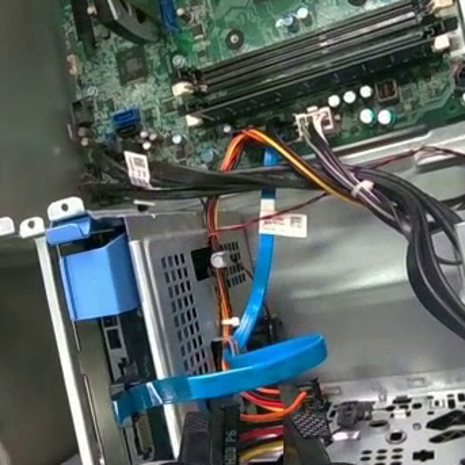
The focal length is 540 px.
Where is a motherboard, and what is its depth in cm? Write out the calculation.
Location: (220, 16)
Edge pixels: (65, 33), (462, 33)
Size in pixels = 462 − 65 = 397 px
Actual size ≈ 25.4 cm
Depth = focal length × actual size / size in pixels = 540 × 25.4 / 397 = 34.5 cm
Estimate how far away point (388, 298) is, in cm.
32.1
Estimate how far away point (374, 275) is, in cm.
32.4
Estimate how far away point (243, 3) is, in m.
0.33
